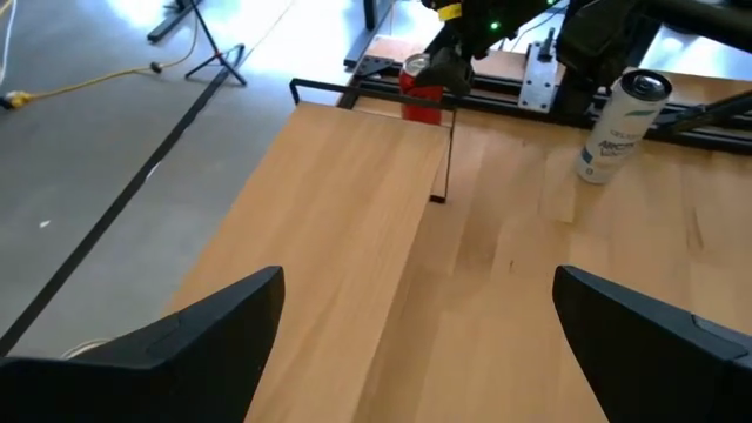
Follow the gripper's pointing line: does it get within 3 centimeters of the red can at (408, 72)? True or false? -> False
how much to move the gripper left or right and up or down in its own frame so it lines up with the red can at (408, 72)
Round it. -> The in-plane displacement from the gripper axis to the red can at (408, 72) amounts to 2 centimeters to the right and 6 centimeters up.
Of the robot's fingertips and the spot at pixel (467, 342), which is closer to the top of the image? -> The robot's fingertips are nearer the top of the image than the spot at pixel (467, 342).
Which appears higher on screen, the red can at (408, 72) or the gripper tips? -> The red can at (408, 72) is higher in the image.
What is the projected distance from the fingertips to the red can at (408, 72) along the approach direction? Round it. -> The forward distance from the fingertips along the gripper's pointing direction to the red can at (408, 72) is 41 centimeters.
